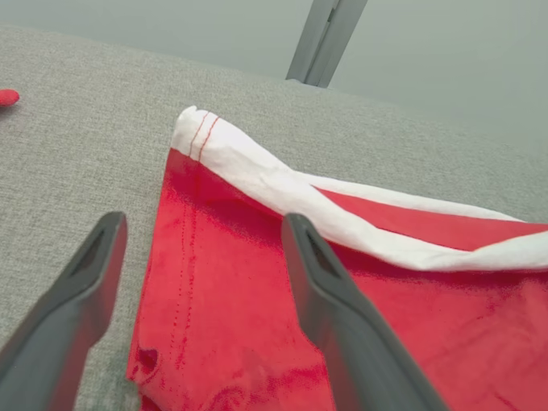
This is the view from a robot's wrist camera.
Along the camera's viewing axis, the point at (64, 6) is 52.3 cm out.
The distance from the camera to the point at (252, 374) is 14.3 cm.
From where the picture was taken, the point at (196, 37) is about 59.0 cm away.
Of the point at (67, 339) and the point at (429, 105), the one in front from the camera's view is the point at (67, 339).
